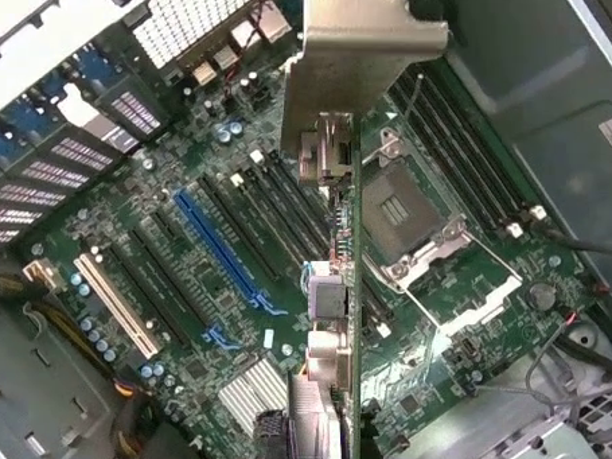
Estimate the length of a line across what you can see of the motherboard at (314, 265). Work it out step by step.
Physical size ≈ 29.2 cm
Edges: (186, 97), (432, 420)
Size in pixels = √((432 − 186)² + (420 − 97)²) = 406 px
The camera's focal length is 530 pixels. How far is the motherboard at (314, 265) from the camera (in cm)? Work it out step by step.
Depth = focal length × physical size / size in pixels = 530 × 29.2 / 406 = 38.1 cm
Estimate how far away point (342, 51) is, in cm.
9.2
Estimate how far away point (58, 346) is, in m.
0.354
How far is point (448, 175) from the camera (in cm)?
37.3
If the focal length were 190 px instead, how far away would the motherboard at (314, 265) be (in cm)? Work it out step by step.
Depth = focal length × physical size / size in pixels = 190 × 29.2 / 406 = 13.7 cm
